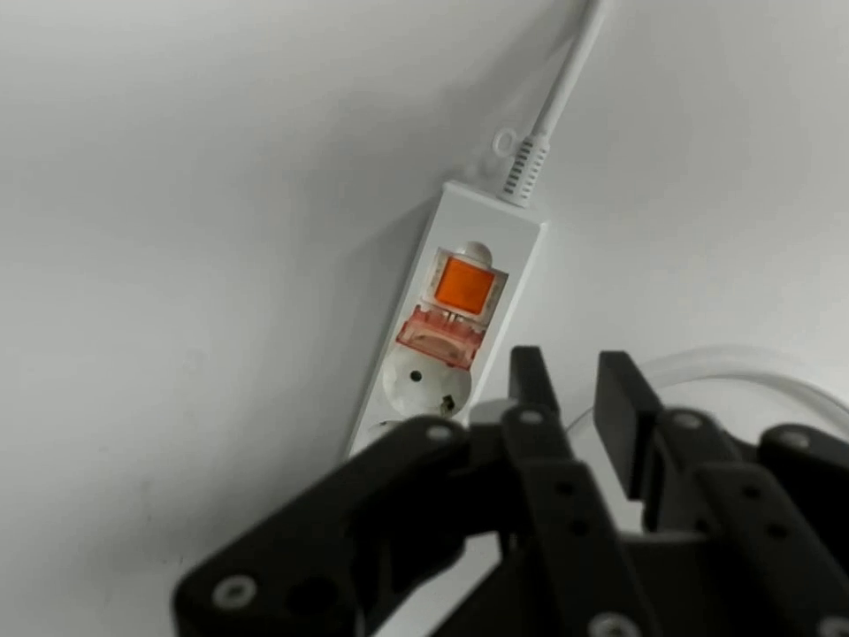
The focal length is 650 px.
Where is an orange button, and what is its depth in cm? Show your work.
Pixel: (465, 281)
Endpoints: (442, 278), (487, 295)
Span in pixels = sqrt((487 - 442)^2 + (295 - 278)^2) = 48 px
Real span ≈ 2.2 cm
Depth = focal length * real span / span in pixels = 650 * 2.2 / 48 = 29.8 cm
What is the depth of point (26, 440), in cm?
38.0
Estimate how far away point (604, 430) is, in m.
0.167
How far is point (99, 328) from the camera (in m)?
0.356
